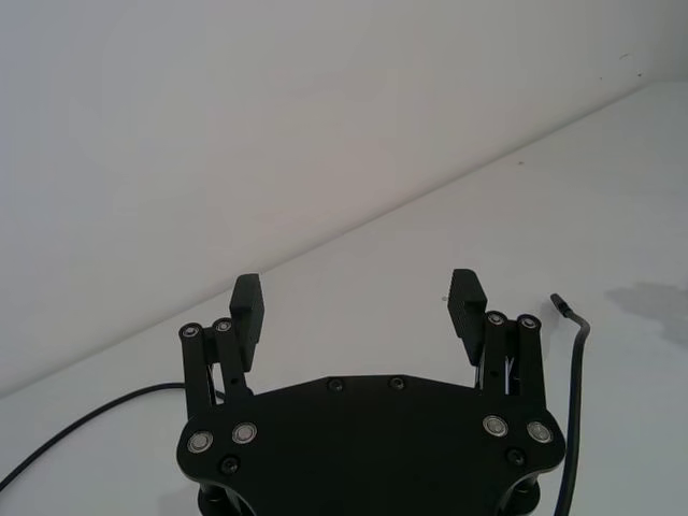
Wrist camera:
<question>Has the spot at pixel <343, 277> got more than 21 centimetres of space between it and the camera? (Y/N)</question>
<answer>Y.</answer>
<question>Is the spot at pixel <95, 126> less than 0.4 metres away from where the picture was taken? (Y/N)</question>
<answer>Y.</answer>
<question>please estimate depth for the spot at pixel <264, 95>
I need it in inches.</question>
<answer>Approx. 15.9 inches.</answer>
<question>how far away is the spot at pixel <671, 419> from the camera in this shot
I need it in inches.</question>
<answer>Approx. 9.9 inches.</answer>
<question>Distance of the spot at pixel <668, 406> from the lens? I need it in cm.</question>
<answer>Approx. 25.8 centimetres.</answer>
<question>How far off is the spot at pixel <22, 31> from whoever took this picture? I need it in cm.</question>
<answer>Approx. 28.9 centimetres.</answer>
